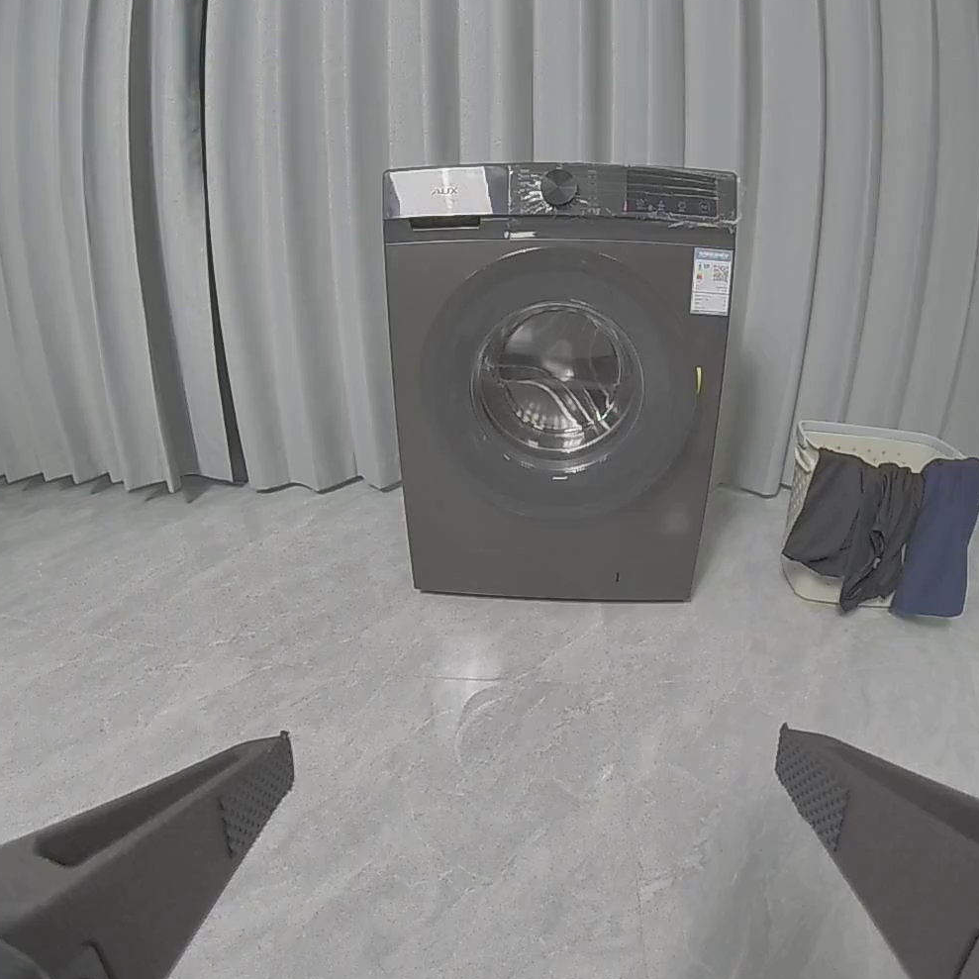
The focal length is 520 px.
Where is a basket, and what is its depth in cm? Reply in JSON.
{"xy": [871, 444], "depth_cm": 109.6}
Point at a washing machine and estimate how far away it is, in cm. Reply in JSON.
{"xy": [554, 296], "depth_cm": 82.4}
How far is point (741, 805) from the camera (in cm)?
61.9
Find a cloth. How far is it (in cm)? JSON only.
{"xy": [930, 587], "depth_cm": 86.2}
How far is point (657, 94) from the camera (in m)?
1.094
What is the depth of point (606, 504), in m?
0.921
